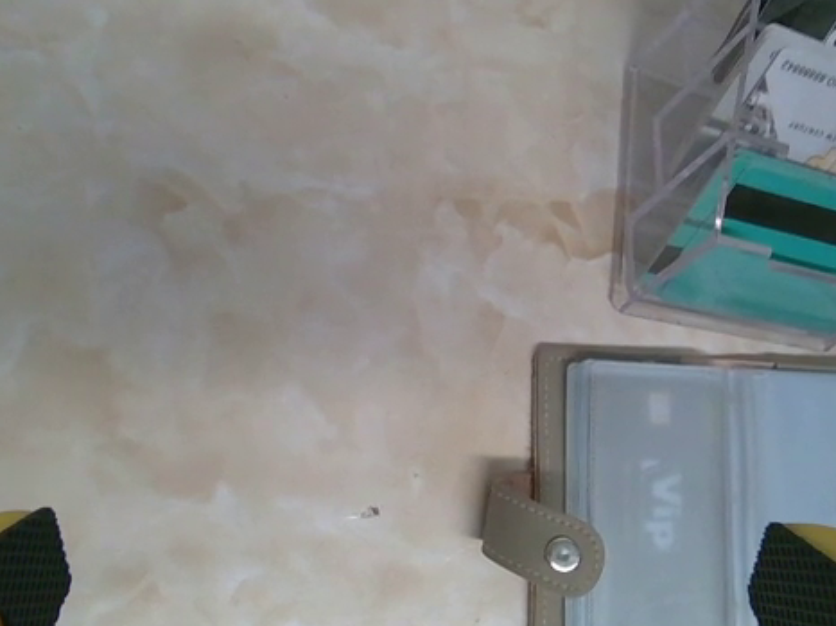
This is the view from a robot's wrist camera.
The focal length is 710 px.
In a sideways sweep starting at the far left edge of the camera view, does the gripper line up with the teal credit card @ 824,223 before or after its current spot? after
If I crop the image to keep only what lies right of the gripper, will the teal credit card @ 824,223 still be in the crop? yes
